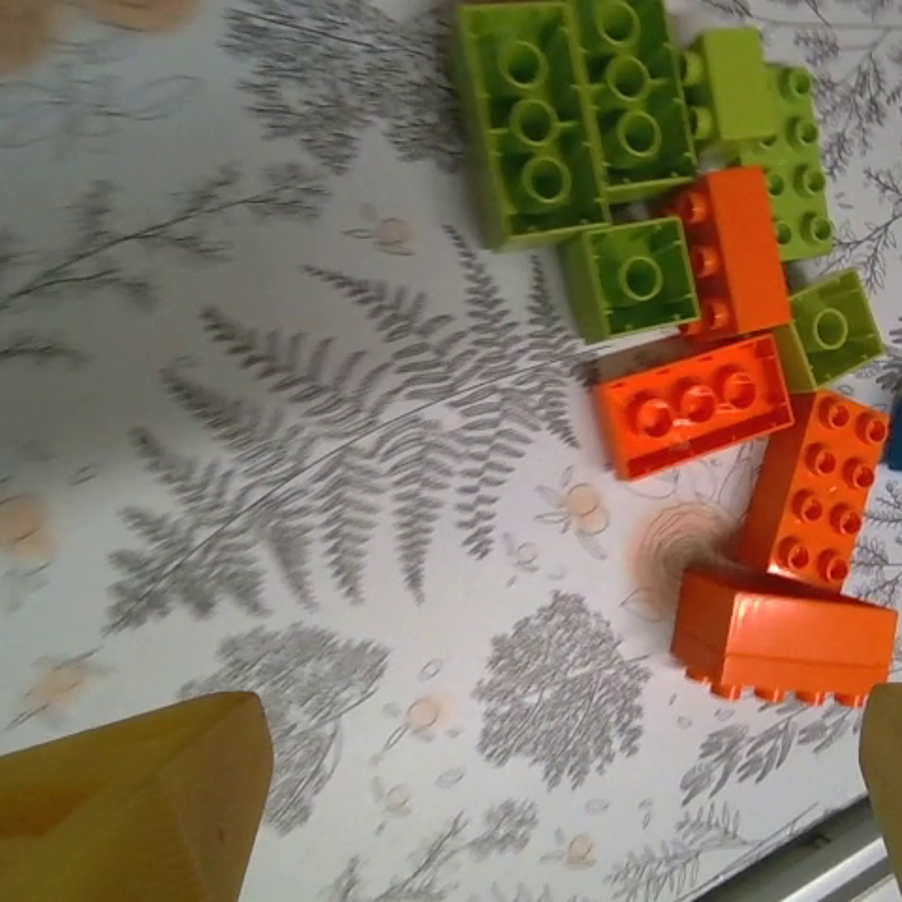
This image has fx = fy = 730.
Input: Would pushing the green brick at (630, 282) toward the orange brick at (801, 525) send it rightward in this image?
Output: Yes.
Input: If this photo were printed on thin paper and viewed from the front, which side would the green brick at (630, 282) be on, left or right?
Output: Right.
Input: To tap the orange brick at (801, 525) on the edge nearest to the gripper, which edge should the gripper aim for, right or left as seen by the camera?
Output: Left.
